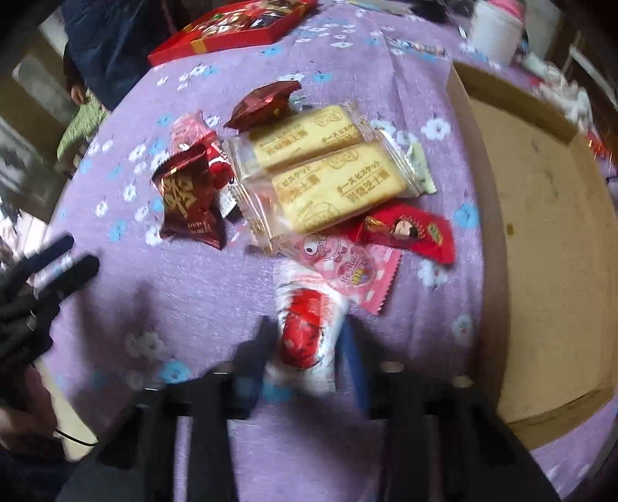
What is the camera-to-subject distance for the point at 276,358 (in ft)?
0.372

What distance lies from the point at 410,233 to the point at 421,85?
16.9cm

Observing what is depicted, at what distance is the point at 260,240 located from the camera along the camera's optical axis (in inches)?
4.38

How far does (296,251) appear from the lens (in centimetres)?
11.9

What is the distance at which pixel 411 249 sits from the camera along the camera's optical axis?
0.415ft

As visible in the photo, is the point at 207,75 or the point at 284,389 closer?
the point at 284,389

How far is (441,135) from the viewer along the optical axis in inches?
5.57

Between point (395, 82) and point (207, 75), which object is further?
point (207, 75)

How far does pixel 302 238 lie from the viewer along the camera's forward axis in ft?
0.377

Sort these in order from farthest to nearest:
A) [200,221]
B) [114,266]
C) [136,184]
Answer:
[136,184], [114,266], [200,221]

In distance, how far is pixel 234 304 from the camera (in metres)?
0.136

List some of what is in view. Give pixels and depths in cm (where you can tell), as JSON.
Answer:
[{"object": "dark red wrapper", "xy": [189, 201], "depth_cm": 13.2}, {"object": "red packet", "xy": [410, 232], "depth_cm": 11.6}, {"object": "cardboard box", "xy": [541, 232]}, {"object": "pink packet", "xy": [348, 267], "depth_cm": 12.1}, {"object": "white-and-red snack packet", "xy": [305, 332], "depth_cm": 11.4}]

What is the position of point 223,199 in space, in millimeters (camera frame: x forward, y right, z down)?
(147, -55, -40)

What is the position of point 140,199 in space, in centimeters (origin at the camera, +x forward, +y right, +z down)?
(17.2, -15.2, -5.5)

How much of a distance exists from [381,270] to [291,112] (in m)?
0.115

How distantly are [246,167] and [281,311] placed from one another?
0.277ft

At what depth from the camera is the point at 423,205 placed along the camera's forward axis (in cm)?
13.5

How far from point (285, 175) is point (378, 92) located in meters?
0.140
